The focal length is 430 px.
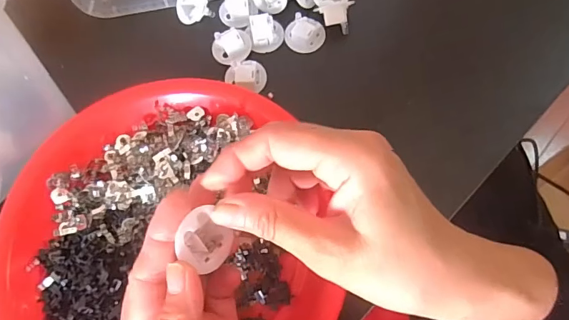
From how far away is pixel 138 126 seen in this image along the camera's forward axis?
0.324 metres

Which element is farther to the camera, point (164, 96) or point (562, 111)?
point (562, 111)

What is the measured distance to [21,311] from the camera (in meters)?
0.276

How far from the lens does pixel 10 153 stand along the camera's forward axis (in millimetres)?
323

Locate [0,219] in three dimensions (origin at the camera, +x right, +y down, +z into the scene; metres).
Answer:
(-0.195, 0.041, 0.294)

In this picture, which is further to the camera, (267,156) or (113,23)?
(113,23)

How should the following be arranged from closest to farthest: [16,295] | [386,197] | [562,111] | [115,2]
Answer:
[386,197] → [16,295] → [115,2] → [562,111]

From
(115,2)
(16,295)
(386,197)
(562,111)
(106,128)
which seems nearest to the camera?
(386,197)

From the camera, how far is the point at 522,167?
1.244ft

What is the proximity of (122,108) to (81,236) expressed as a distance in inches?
3.88

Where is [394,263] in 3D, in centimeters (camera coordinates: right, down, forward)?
(4.7, 4.4, 18.4)

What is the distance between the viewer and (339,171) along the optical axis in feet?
0.615

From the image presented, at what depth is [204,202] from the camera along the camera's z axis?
209mm

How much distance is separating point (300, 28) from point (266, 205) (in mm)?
190

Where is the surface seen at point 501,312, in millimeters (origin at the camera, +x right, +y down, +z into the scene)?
(101, 71, 198)

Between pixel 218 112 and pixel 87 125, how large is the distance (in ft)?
0.323

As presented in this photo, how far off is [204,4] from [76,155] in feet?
0.517

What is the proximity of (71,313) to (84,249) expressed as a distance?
4.1cm

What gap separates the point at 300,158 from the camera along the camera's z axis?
19.3cm

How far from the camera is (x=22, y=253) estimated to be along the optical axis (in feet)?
0.958

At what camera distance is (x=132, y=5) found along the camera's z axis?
14.66 inches

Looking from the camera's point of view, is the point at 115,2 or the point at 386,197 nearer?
the point at 386,197

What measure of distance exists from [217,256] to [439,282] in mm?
106
